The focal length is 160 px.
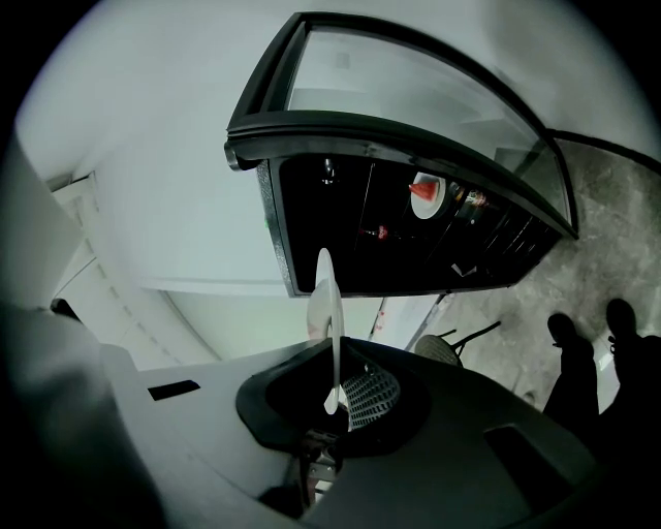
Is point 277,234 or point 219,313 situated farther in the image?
point 219,313

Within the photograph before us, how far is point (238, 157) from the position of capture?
0.129 metres

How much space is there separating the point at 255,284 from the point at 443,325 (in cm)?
137.9

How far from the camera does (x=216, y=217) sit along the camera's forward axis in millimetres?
613

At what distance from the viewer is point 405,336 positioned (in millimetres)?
1315

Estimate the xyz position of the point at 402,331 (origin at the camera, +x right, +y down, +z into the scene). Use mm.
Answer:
(560, 580, 1250)

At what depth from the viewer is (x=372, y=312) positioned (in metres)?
1.237

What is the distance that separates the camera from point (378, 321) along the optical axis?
142.1cm

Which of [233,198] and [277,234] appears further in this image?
[233,198]

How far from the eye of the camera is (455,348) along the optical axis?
554mm

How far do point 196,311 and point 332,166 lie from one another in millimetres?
1828

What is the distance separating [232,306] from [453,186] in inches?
61.76

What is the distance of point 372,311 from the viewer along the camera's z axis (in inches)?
48.33

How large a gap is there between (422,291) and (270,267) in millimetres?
718

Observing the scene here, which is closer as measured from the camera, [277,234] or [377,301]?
[277,234]

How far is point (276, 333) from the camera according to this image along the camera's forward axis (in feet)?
4.532

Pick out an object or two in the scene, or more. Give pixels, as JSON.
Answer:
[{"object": "plate", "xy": [325, 300]}]

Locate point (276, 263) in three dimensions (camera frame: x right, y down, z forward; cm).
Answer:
(-32.3, -0.4, 78.5)
